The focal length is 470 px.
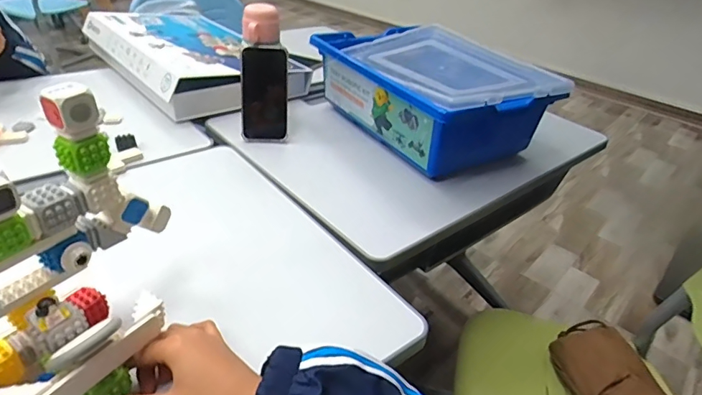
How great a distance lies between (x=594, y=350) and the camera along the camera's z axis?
74.7 centimetres

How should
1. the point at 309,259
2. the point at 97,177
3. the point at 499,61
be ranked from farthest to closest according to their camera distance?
the point at 499,61 → the point at 309,259 → the point at 97,177

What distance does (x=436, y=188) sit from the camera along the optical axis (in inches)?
30.12

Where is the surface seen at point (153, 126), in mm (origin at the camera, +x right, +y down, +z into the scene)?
(-351, -125, 827)

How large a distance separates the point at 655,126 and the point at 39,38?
10.567 feet

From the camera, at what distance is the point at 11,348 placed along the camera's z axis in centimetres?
40.5

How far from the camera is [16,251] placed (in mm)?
370

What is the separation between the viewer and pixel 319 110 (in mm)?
957

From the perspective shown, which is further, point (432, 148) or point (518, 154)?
point (518, 154)

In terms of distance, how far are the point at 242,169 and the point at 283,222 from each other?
14.2 cm

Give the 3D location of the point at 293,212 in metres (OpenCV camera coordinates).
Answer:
(-0.083, 0.022, 0.669)

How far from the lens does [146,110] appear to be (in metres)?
0.88

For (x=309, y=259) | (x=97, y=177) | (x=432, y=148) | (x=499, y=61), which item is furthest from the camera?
(x=499, y=61)

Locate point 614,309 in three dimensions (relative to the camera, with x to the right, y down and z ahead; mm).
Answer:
(757, 323, 1343)

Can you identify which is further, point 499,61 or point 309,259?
point 499,61

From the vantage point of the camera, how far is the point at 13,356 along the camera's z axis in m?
0.40

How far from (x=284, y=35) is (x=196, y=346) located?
1264mm

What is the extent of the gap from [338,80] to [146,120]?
1.182ft

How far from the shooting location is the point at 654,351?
4.355 ft

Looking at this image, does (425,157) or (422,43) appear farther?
(422,43)

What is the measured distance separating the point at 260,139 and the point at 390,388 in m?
0.52

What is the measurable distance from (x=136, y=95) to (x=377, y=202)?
54.1 centimetres

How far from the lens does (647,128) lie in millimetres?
2487
